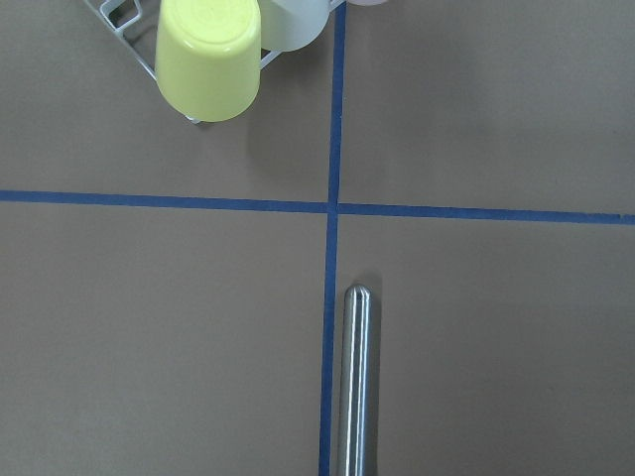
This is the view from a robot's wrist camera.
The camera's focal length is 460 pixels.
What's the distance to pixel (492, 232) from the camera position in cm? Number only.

38.9

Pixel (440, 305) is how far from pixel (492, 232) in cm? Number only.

7.6

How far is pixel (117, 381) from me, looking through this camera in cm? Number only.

38.6

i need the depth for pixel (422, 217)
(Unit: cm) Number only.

38.9

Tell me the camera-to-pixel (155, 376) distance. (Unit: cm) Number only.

38.6

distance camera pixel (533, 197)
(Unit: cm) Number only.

39.0

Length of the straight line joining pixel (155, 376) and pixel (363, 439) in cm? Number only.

18.2

